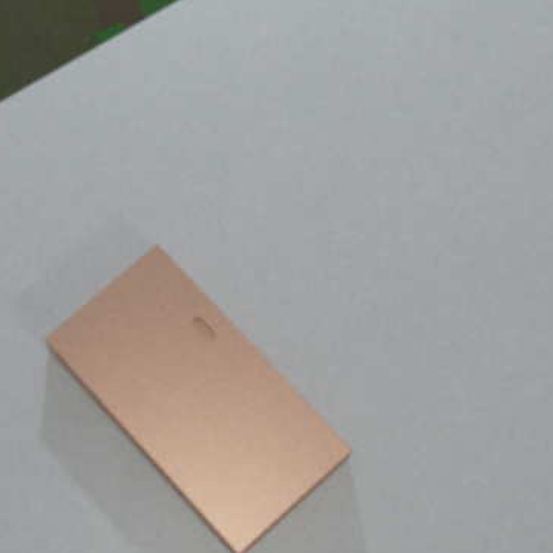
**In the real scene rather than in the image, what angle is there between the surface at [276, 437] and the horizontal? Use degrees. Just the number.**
0

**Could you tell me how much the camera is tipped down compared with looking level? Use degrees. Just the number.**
72

